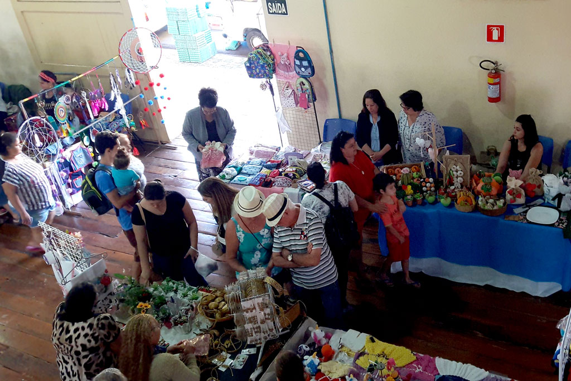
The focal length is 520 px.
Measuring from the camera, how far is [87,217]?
698 cm

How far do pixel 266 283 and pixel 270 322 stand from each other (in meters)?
0.27

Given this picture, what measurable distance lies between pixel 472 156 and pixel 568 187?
1561 mm

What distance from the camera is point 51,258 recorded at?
480 cm

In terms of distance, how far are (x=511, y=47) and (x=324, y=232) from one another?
2.71 meters

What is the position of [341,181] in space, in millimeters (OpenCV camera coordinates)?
(476, -80, 4430)

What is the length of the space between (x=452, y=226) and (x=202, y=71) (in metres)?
7.83

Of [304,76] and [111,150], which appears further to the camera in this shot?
[304,76]

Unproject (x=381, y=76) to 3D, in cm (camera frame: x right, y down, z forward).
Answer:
(107, -128, 583)

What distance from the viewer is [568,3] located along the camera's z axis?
4516 millimetres

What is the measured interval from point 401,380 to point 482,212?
6.10ft

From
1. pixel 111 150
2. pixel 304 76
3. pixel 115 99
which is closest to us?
pixel 111 150

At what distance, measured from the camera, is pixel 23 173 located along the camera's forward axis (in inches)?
226

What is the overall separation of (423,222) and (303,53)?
245 centimetres

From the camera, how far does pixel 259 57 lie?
20.3ft

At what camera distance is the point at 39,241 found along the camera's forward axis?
6.46 m

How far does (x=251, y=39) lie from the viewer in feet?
21.2

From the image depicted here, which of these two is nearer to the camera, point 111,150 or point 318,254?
point 318,254

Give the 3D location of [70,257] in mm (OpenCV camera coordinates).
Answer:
(-1834, 571, 4453)

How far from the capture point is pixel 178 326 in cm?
379

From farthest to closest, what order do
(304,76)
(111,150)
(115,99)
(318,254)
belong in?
(115,99), (304,76), (111,150), (318,254)

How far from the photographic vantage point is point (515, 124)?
4.62 meters

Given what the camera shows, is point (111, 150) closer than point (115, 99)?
Yes
